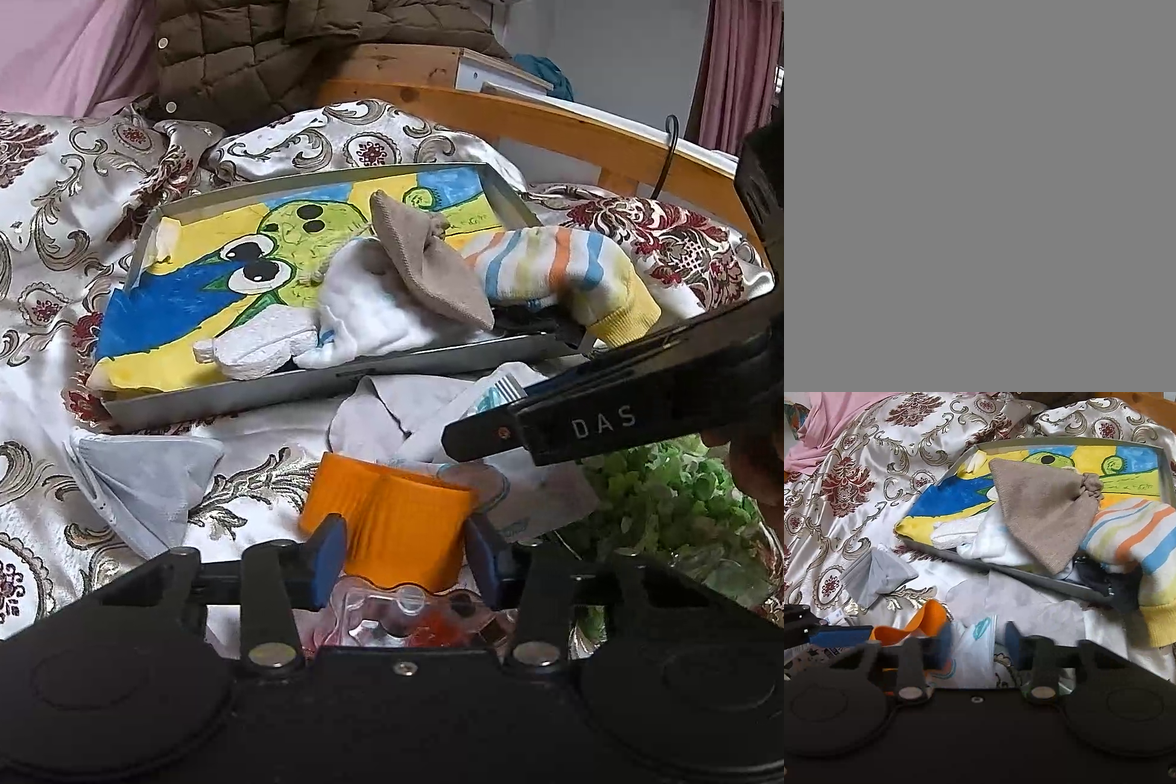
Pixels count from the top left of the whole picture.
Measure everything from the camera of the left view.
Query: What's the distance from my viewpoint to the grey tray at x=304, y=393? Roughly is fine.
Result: Roughly 28 cm.
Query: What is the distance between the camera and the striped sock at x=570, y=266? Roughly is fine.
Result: Depth: 27 cm.
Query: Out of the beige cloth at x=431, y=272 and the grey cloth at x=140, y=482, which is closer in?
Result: Looks like the grey cloth.
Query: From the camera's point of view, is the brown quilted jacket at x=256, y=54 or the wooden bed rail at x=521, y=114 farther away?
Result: I think the brown quilted jacket.
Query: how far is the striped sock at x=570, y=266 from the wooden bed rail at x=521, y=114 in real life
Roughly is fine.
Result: It's about 34 cm.
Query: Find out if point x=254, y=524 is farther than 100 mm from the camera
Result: yes
